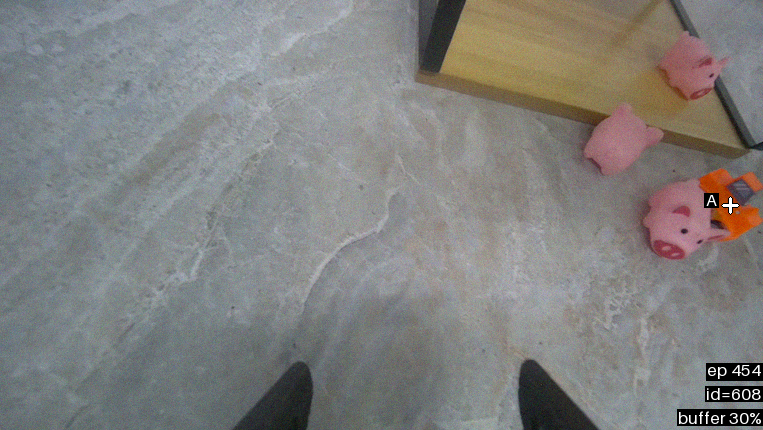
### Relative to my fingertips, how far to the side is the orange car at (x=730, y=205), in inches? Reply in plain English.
For the orange car at (x=730, y=205): 8.3 inches right.

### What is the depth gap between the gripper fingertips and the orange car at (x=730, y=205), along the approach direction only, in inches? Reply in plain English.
Still 4.4 inches.

